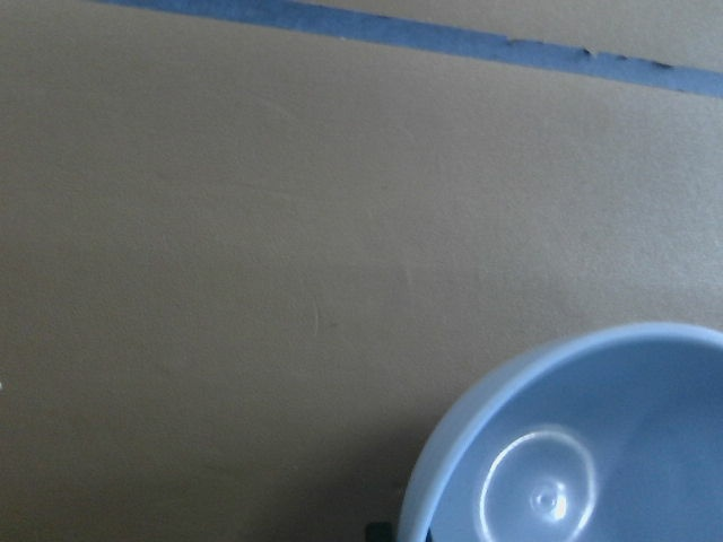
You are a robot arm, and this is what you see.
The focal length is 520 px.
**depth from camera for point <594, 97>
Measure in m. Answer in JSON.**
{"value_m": 0.198}

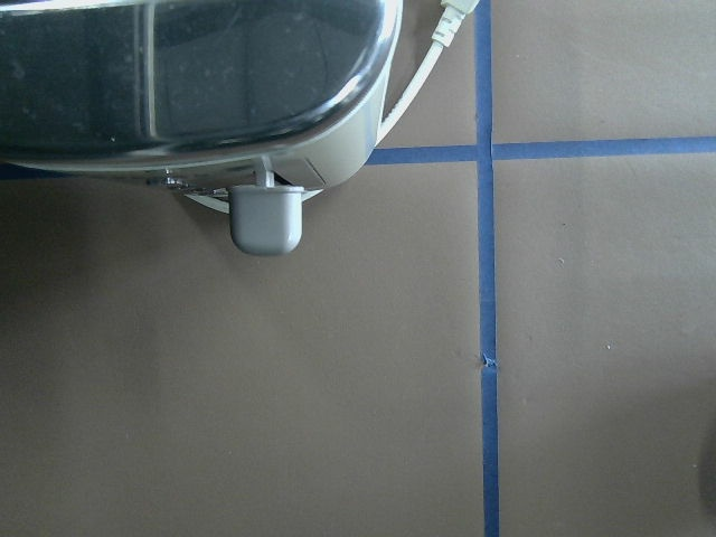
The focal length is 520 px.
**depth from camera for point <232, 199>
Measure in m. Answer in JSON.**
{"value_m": 0.196}

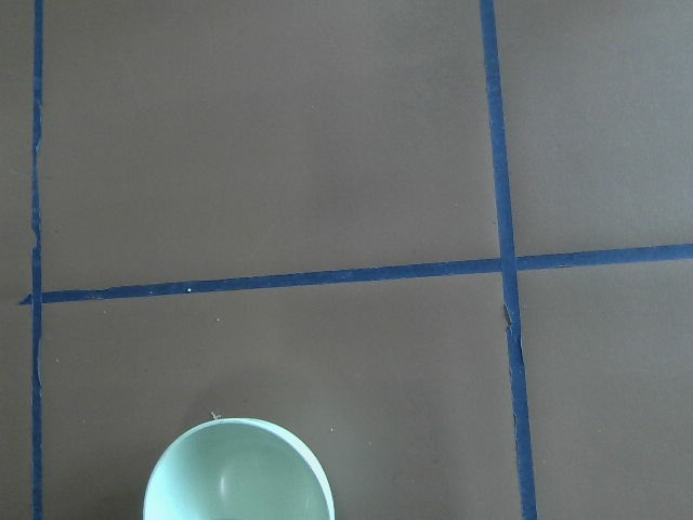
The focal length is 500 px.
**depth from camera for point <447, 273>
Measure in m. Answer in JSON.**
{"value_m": 0.371}

